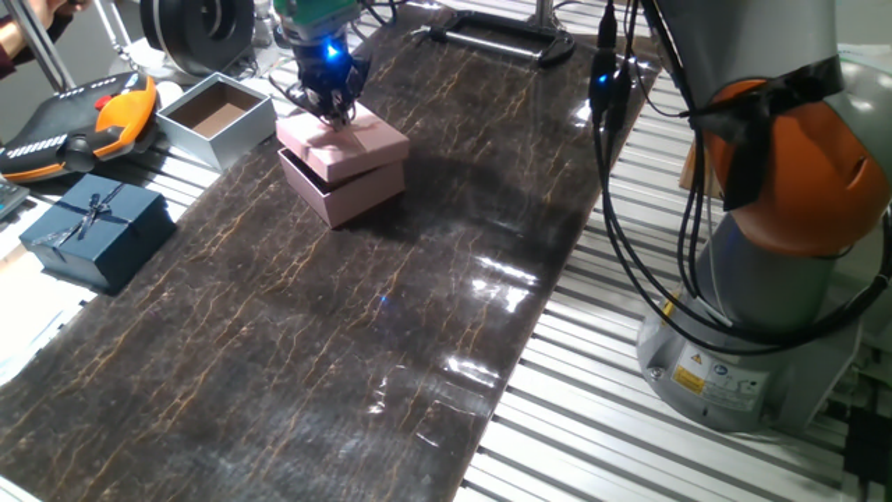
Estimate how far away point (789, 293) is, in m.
0.642
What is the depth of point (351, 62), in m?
0.921
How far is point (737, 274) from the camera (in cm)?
66.2
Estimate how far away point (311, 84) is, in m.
0.906
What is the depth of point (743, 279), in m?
0.658
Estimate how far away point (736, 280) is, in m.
0.661
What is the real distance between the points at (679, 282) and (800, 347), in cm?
13.6
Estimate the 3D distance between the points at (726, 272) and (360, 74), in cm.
57.7
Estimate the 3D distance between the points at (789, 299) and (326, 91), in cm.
64.9
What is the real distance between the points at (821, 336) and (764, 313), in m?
0.069
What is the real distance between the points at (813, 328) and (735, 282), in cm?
8.6
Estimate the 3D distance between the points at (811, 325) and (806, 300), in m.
0.027
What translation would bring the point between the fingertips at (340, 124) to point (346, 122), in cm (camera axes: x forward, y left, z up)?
-0.8, -1.0, 0.3
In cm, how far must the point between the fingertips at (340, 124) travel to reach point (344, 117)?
1.8
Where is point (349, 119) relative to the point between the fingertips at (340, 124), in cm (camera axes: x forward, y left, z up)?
-1.3, -1.5, 0.6
